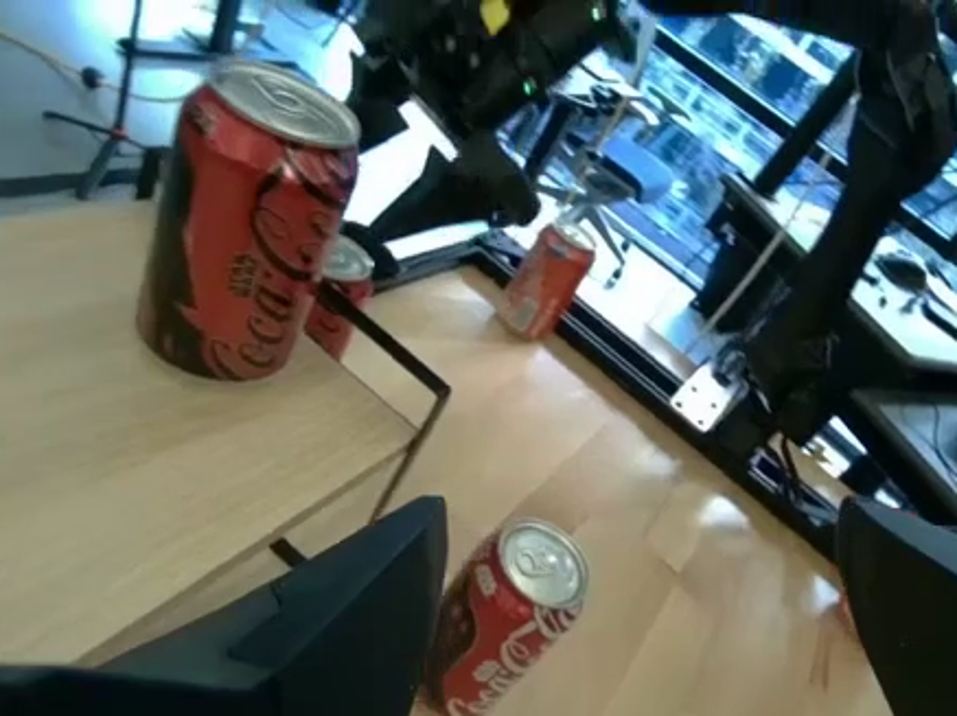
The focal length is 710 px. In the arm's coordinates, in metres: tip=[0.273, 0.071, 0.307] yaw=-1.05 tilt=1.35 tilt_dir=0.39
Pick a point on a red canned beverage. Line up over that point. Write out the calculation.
Red canned beverage: pixel (515, 592)
Going straight down, the gripper lands: below the picture
Error right in the picture ≈ 0.068 m
Error up in the picture ≈ 0.153 m
Picture right, in the arm's axes = (cos(yaw), sin(yaw)) = (cos(-1.05), sin(-1.05)) = (0.498, -0.867)
Picture up, in the arm's axes = (-sin(yaw), cos(yaw)) = (0.867, 0.498)
Move = error right × picture right + error up × picture up = 0.068 × (0.498, -0.867) + 0.153 × (0.867, 0.498) = (0.167, 0.017) m
Goal = tip + move = (0.273, 0.071) + (0.167, 0.017) = (0.440, 0.088) m
Distance to move = √(0.167² + 0.017²) = 0.168 m
Lined up already (within 0.02 m)? 0.168 ≥ 0.02, so no
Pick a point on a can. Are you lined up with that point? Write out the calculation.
Can: pixel (263, 165)
Going straight down, the gripper lands: below the picture
Error right in the picture ≈ -0.105 m
Error up in the picture ≈ 0.170 m
Picture right, in the arm's axes = (cos(yaw), sin(yaw)) = (cos(-1.05), sin(-1.05)) = (0.498, -0.867)
Picture up, in the arm's axes = (-sin(yaw), cos(yaw)) = (0.867, 0.498)
Move = error right × picture right + error up × picture up = -0.105 × (0.498, -0.867) + 0.170 × (0.867, 0.498) = (0.095, 0.176) m
Goal = tip + move = (0.273, 0.071) + (0.095, 0.176) = (0.368, 0.247) m
Distance to move = √(0.095² + 0.176²) = 0.200 m
Lined up (within 0.02 m)? 0.200 ≥ 0.02, so no
